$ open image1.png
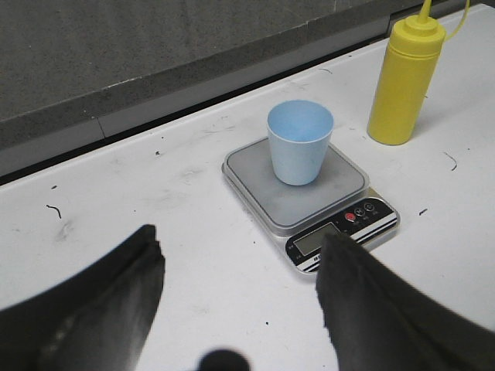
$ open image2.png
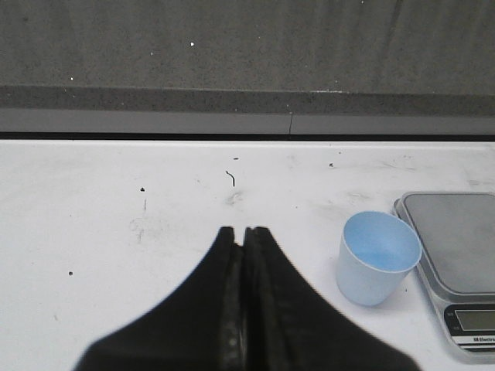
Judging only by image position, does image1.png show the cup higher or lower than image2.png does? higher
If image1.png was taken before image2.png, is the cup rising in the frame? no
